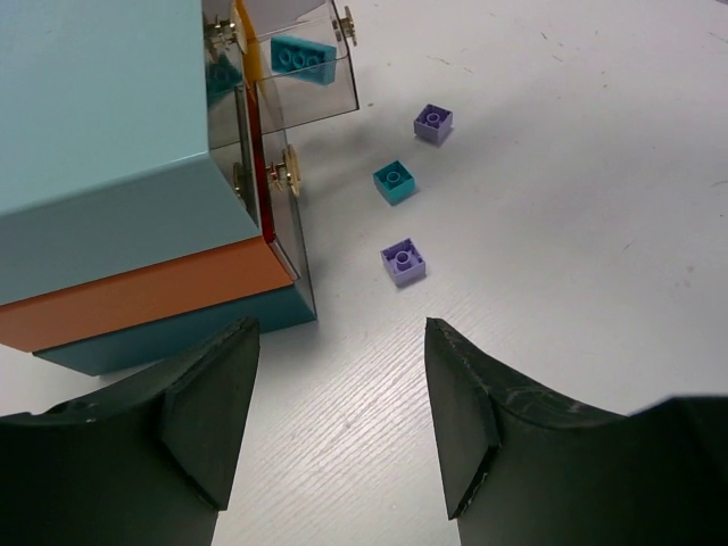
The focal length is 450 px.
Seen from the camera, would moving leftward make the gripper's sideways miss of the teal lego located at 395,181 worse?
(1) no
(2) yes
(2) yes
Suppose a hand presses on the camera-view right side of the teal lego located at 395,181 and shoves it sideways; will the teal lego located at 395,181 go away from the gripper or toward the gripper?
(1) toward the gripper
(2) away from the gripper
(1) toward the gripper
